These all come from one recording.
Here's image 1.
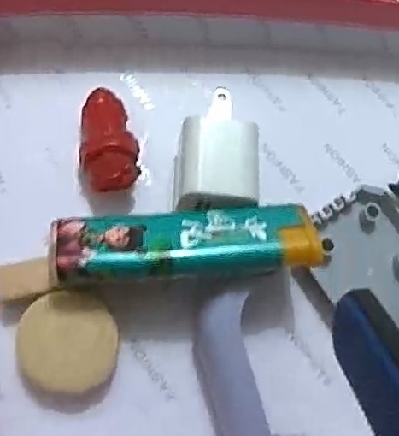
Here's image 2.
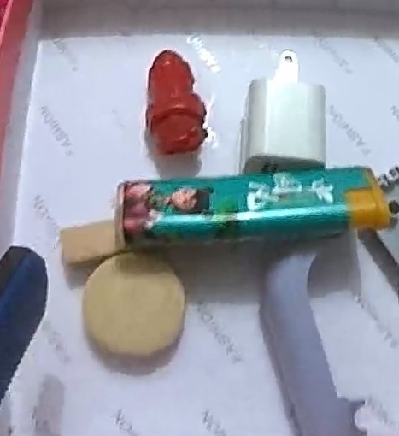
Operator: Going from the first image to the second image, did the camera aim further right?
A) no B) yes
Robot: A
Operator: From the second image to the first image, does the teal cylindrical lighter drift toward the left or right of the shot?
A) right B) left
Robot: B
